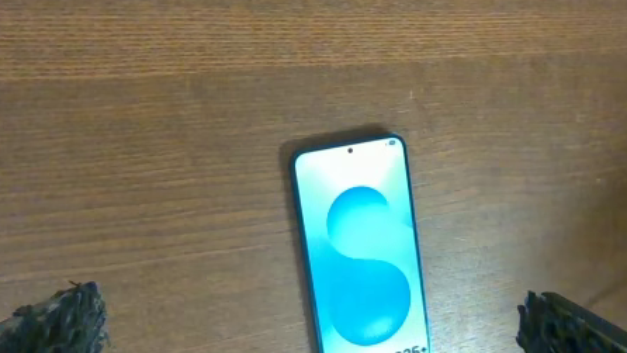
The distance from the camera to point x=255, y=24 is 26.7 centimeters.
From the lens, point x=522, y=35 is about 32.5 centimeters away.
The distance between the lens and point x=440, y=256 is 31.9 centimeters.
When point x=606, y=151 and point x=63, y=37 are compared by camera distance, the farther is point x=606, y=151.
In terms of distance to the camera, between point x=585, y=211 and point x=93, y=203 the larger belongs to point x=585, y=211.
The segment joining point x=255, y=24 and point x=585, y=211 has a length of 28.9 centimeters.
